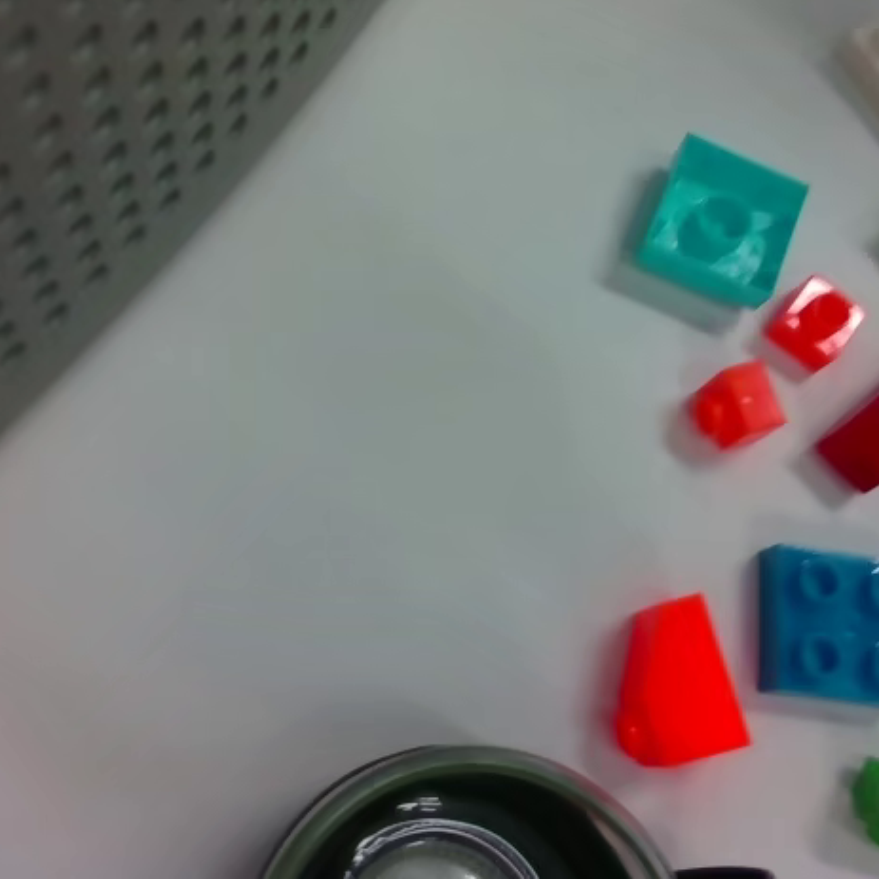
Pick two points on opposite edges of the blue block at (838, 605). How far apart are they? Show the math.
Physical size ≈ 3.1 cm
Edges: (838, 553), (838, 699)
Apparent size = 699 - 553 = 146 px
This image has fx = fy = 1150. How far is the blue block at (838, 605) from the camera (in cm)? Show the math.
Distance from the camera = focal length * physical size / apparent size = 1150 * 3.1 / 146 = 24.4 cm
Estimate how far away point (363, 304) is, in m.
0.259
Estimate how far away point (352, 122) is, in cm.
27.1
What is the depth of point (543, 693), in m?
0.242
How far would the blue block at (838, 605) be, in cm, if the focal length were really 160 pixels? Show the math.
Distance from the camera = focal length * physical size / apparent size = 160 * 3.1 / 146 = 3.4 cm
